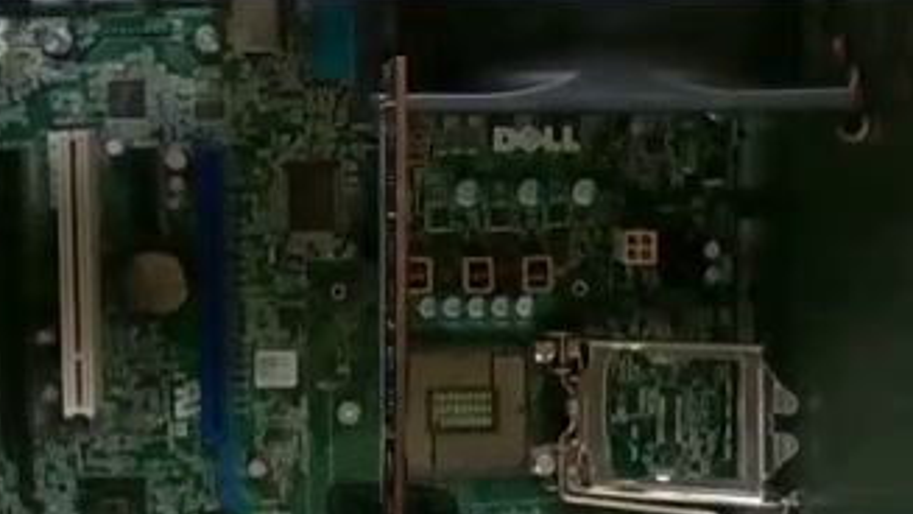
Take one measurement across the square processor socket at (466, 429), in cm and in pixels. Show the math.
Real span ≈ 3.9 cm
Edges: (466, 350), (466, 476)
Apparent span = 476 - 350 = 126 px
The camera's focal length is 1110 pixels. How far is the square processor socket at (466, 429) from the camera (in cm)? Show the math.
Depth = focal length * real span / apparent span = 1110 * 3.9 / 126 = 34.4 cm
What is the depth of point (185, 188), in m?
0.34
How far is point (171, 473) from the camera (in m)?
0.35
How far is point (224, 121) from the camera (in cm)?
34.2
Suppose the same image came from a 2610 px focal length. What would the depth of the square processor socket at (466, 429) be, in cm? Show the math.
Depth = focal length * real span / apparent span = 2610 * 3.9 / 126 = 80.8 cm
